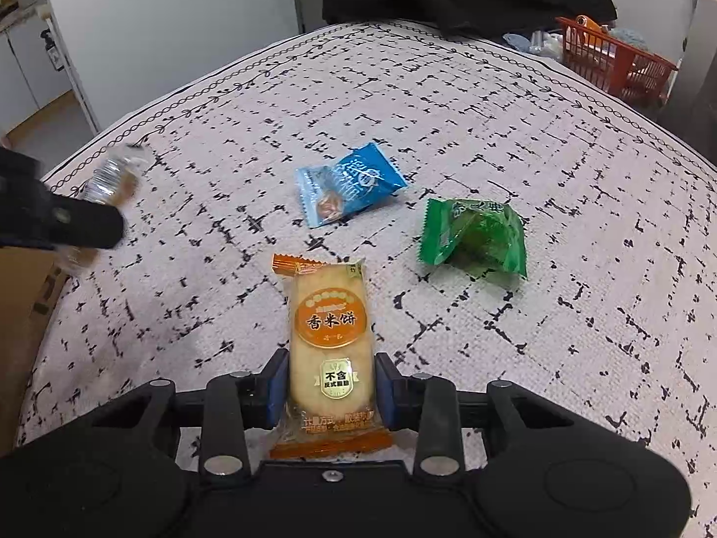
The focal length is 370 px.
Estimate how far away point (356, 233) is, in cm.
21.3
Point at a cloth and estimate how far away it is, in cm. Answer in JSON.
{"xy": [608, 325], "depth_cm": 14.8}
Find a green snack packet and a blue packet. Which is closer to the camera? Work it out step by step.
Green snack packet: pixel (485, 229), depth ≈ 16.6 cm
Blue packet: pixel (359, 180), depth ≈ 21.3 cm
Compare the depths: 16.6 < 21.3
Closer: green snack packet
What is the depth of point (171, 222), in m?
0.247
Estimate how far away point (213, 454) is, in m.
0.059
